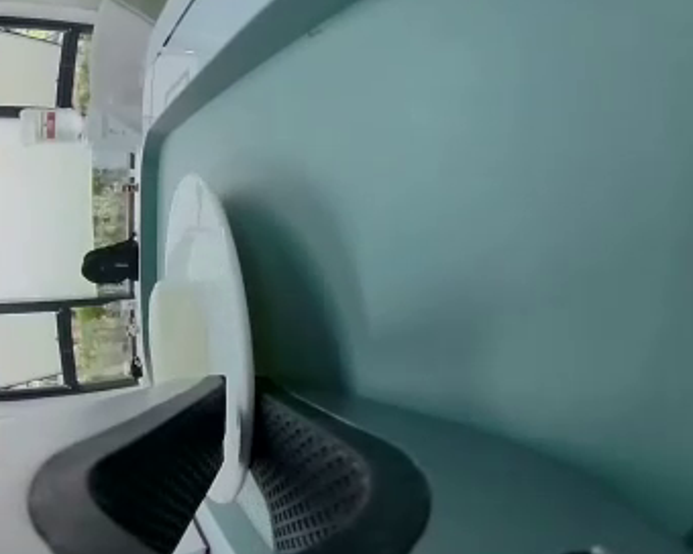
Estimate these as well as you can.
For point column 21, row 13 versus point column 365, row 149, the deeper object is point column 21, row 13.
Of point column 117, row 375 and point column 382, row 43, the camera is farther from point column 117, row 375.
The distance between the lens and point column 88, row 41 is 1.6 m.
Point column 70, row 23 has a depth from the camera of 1.4 m.
The camera is separated from point column 25, row 229 by 1.6 m.
Taking depth into account, point column 365, row 149 and point column 70, row 23 are 3.5 m apart.
